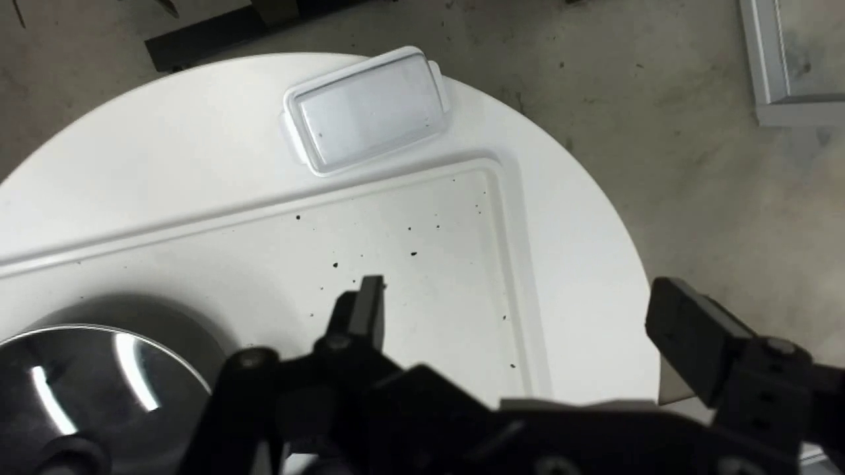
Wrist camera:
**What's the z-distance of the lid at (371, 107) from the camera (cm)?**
48.0 cm

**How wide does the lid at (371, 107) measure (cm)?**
9.0 cm

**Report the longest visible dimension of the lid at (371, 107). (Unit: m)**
0.163 m

